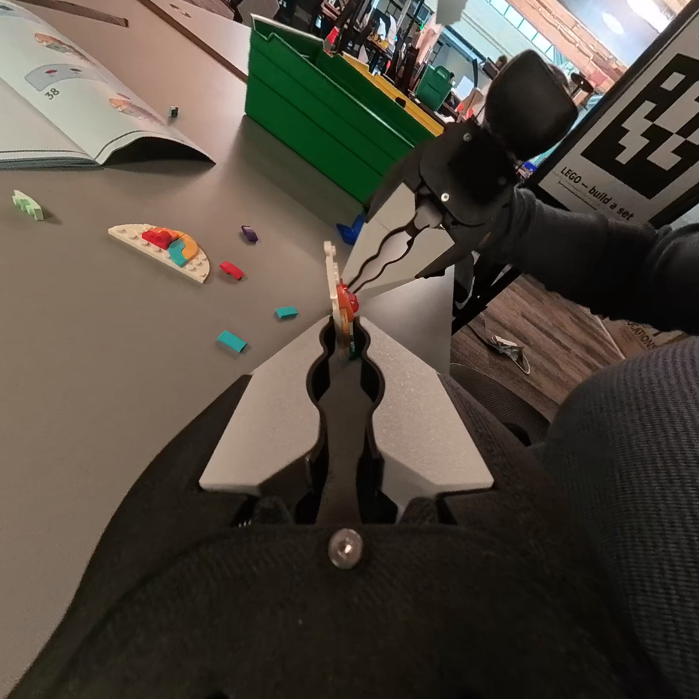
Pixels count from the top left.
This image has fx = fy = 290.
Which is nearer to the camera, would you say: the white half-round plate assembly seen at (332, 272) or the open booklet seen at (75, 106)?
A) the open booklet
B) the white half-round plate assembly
B

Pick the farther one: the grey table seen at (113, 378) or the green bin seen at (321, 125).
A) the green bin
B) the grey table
A

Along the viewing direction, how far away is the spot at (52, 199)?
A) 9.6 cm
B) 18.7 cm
B

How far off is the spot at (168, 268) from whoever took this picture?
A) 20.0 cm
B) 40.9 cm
A

